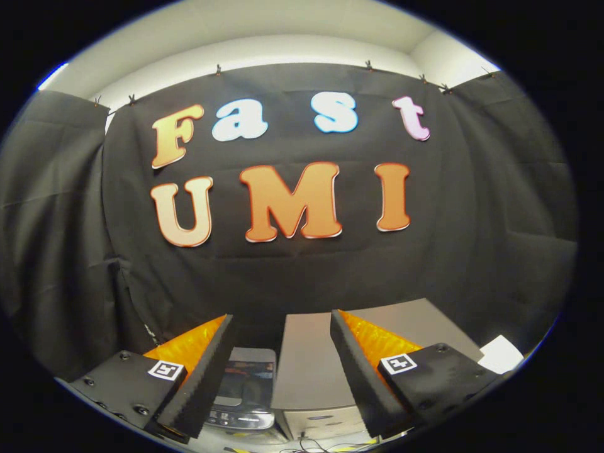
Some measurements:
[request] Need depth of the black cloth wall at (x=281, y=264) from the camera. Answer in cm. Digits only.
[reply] 79.2
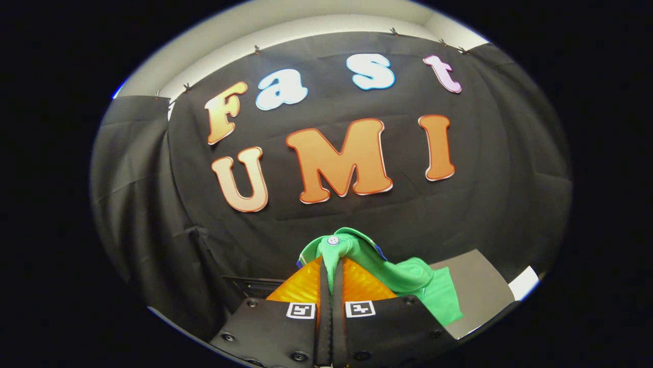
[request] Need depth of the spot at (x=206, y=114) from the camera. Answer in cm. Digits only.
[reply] 59.5
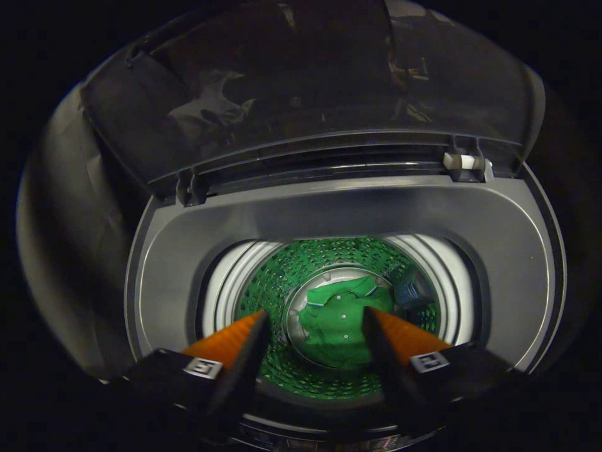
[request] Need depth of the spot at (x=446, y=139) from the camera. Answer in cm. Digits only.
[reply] 10.9
